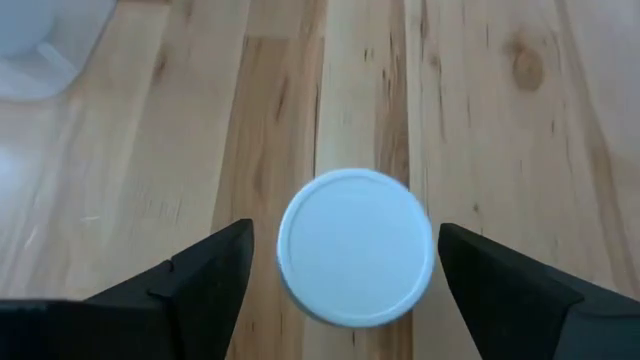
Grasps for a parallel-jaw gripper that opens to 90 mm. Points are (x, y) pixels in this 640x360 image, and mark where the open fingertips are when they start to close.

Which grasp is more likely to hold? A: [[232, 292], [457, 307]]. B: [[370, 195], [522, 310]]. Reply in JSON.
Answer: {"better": "A", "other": "finger_hits_object"}

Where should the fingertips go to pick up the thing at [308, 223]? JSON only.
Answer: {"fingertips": [[281, 190], [418, 325]]}

